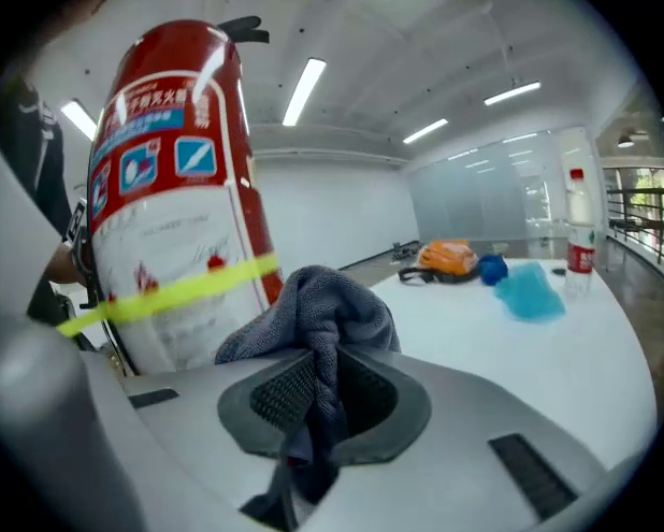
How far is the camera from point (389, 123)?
346.5 centimetres

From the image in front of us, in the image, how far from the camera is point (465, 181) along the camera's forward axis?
3282 mm

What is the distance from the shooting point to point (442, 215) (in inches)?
163.40

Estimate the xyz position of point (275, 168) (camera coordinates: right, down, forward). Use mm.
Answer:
(-1238, -2158, 3142)

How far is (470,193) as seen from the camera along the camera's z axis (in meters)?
3.290

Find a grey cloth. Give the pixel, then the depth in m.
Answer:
[311,304], 0.102 m

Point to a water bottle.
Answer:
[577,233]

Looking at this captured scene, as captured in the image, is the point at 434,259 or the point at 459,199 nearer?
the point at 434,259

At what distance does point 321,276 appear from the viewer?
0.105 metres

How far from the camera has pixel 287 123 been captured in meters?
2.060

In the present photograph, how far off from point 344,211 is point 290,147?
1939 millimetres

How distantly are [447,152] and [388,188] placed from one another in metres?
2.054

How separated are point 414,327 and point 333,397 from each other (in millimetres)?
236

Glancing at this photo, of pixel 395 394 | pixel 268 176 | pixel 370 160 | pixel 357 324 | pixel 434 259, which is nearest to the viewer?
pixel 395 394

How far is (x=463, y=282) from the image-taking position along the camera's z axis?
357 millimetres

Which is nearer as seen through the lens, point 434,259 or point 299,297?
point 299,297

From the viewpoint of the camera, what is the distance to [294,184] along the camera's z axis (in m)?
3.380

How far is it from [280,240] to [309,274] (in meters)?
3.506

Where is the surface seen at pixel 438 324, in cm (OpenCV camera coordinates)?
(19.5, 10.6, 25.7)
